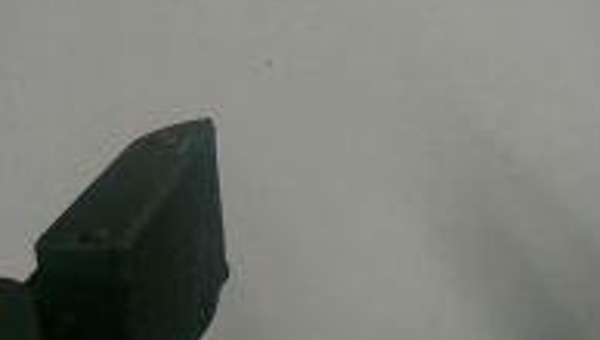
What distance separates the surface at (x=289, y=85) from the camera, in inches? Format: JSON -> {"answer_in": 7.5}
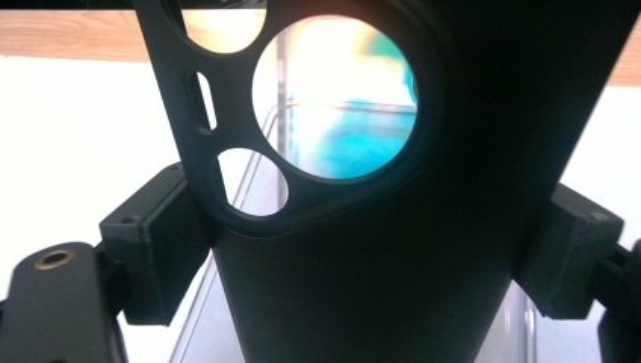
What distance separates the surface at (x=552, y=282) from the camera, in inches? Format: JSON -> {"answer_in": 2.8}
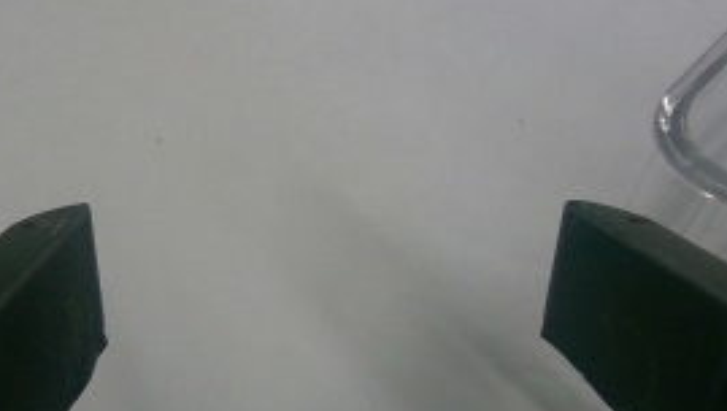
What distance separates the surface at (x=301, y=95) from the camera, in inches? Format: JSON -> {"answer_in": 7.4}
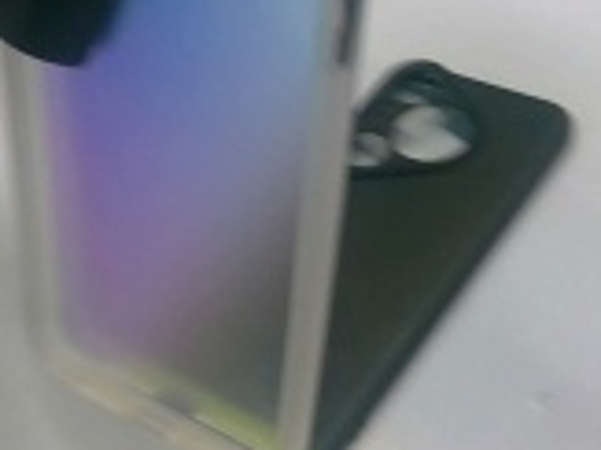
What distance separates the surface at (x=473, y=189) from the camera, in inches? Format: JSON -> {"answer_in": 11.0}
